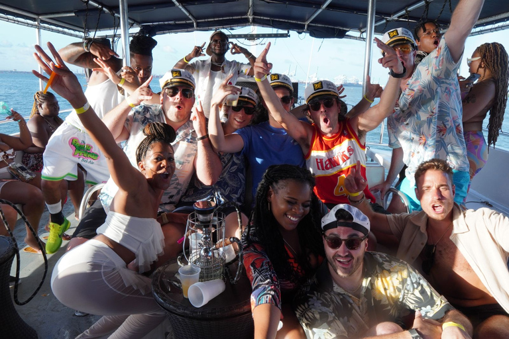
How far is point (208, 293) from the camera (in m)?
1.694
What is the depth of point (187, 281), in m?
1.756
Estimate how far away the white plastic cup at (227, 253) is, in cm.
213.7
